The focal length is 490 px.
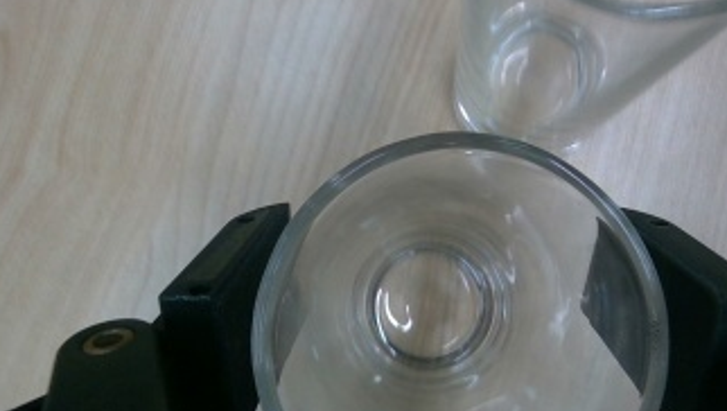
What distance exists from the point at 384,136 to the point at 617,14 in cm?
11.8

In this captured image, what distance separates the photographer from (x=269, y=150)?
0.20 metres

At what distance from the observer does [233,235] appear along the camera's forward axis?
91 mm

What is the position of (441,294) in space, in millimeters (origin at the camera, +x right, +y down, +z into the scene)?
(29, 33, 178)

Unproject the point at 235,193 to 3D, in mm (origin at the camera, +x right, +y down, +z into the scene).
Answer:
(-49, -5, 196)

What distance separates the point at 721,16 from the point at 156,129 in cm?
19.0

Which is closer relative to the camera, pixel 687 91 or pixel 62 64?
pixel 687 91

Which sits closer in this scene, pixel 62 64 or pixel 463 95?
pixel 463 95

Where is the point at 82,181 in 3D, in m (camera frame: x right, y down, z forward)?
(-0.112, -0.009, 0.205)

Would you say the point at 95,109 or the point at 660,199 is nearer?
the point at 660,199

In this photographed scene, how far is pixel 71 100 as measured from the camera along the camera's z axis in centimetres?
21.1

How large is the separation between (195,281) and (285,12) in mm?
159

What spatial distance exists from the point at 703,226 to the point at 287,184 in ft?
0.52

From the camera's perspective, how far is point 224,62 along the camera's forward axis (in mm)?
206

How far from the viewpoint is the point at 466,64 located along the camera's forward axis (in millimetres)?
189

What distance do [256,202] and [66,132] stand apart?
8.5 centimetres

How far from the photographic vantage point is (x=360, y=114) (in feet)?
0.64

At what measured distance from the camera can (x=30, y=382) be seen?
0.19m

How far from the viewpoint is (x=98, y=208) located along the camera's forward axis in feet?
0.66

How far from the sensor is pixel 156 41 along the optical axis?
0.691ft

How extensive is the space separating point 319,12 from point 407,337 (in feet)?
0.44
